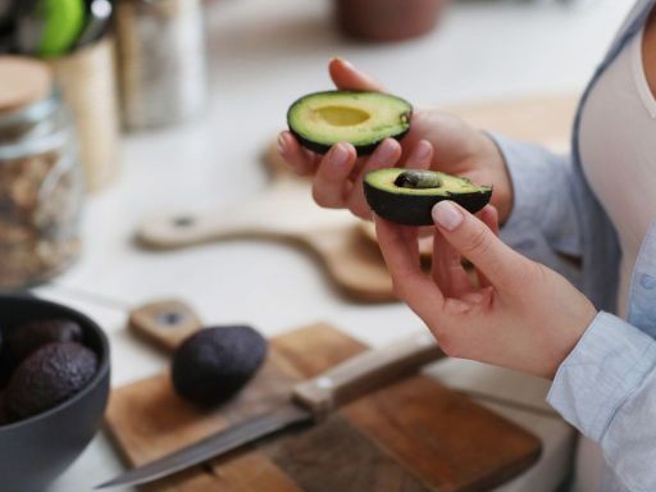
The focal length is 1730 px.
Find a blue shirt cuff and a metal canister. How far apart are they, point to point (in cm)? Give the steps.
Blue shirt cuff: at (602, 373), depth ~ 106.4 cm
Metal canister: at (162, 57), depth ~ 160.6 cm
Gap across the image ~ 40.1 cm
Depth gap = 160.6 - 106.4 = 54.2 cm
Distance = sqrt(gap across the image**2 + depth gap**2) = sqrt(40.1**2 + 54.2**2) = 67.4 cm
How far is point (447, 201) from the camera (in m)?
1.037
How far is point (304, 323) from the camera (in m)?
1.358
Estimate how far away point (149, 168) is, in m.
1.595
